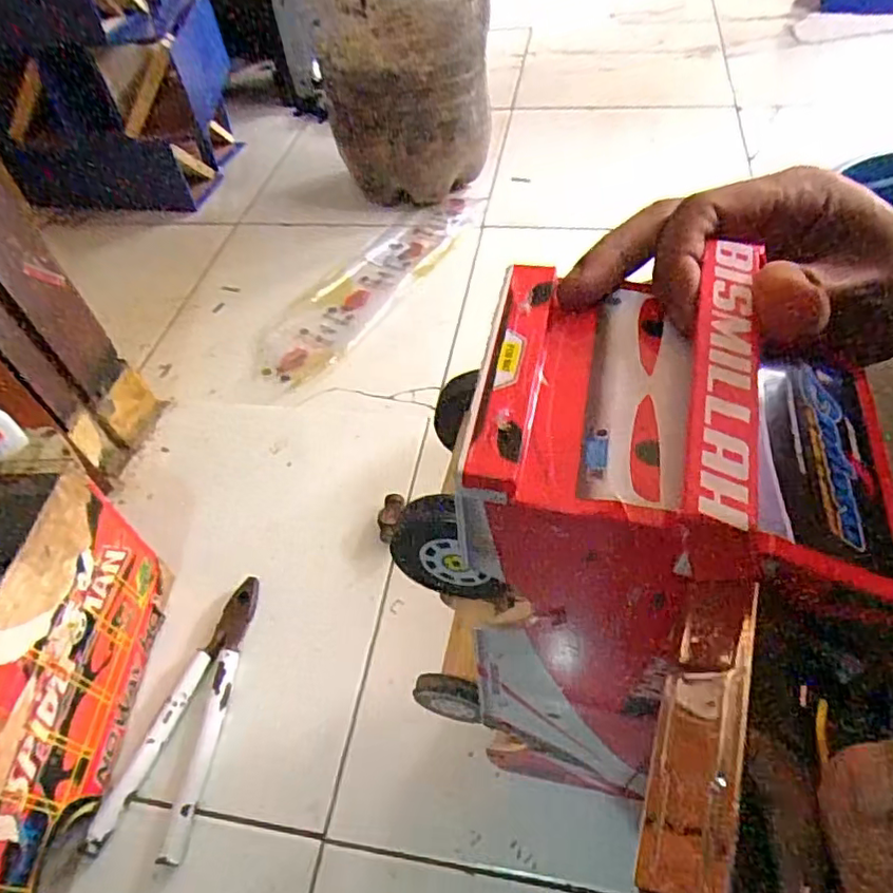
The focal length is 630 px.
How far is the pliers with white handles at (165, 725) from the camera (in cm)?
50.5
